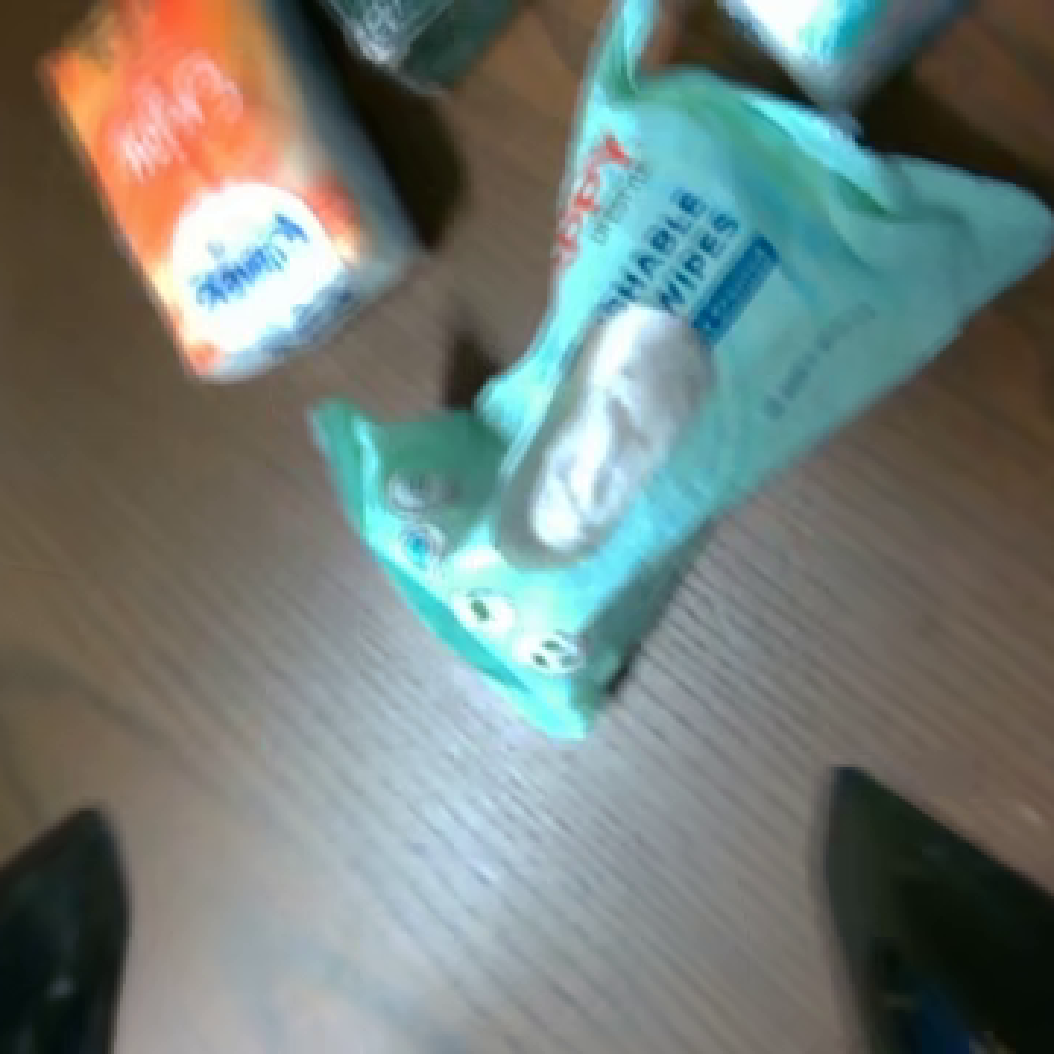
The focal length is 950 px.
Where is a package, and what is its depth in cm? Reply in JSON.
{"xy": [777, 262], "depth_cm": 13.8}
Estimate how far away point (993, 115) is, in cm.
15.0
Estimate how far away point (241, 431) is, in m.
0.226
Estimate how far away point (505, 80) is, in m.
0.182
